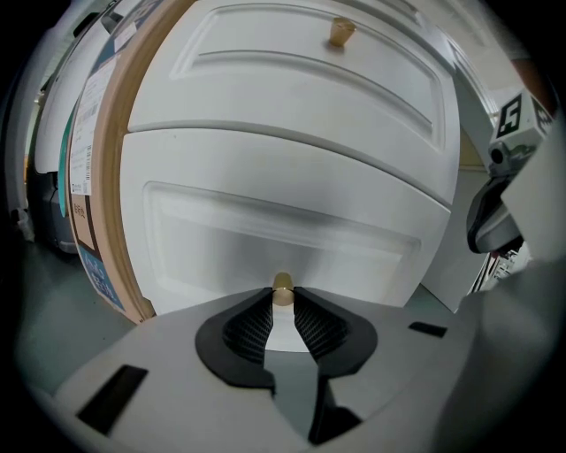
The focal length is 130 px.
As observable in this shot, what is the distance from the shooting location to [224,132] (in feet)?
0.265

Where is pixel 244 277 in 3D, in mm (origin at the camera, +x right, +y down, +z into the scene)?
(-36, 50, 118)

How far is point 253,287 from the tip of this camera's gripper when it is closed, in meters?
0.039

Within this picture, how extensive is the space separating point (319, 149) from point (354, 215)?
0.058 m

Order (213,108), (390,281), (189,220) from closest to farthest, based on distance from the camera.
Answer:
(213,108) → (189,220) → (390,281)

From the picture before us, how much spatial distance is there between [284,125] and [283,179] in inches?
1.53

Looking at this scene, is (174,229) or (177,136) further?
(174,229)

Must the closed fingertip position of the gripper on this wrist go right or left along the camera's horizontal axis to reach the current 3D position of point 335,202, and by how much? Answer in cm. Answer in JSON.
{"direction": "right", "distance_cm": 3.2}

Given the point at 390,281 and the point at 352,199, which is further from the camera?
the point at 390,281

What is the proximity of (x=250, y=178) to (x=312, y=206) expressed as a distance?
0.050 meters

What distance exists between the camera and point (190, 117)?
7.5cm

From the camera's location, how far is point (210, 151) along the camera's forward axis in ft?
0.277

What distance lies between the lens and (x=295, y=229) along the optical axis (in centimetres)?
10.4

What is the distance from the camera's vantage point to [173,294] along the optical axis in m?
0.128

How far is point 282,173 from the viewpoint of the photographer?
3.59 inches

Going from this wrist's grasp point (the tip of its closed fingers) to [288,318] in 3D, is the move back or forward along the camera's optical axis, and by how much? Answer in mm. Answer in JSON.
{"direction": "forward", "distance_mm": 30}

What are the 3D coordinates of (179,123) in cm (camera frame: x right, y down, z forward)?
(-8.3, -8.2, 7.6)

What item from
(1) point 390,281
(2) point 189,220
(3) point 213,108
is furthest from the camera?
(1) point 390,281

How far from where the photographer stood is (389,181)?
92mm

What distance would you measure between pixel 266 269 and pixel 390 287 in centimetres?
14.7

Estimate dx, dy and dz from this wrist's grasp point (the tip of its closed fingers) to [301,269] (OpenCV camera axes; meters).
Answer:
(0.008, -0.013, 0.006)

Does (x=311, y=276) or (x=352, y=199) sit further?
(x=311, y=276)

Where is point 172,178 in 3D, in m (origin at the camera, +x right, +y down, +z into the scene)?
(-0.091, -0.038, 0.089)

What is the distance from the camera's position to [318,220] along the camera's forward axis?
0.102m

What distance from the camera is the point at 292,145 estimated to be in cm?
8.5

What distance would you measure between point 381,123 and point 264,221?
0.412 ft

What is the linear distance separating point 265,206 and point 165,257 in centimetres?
12.1
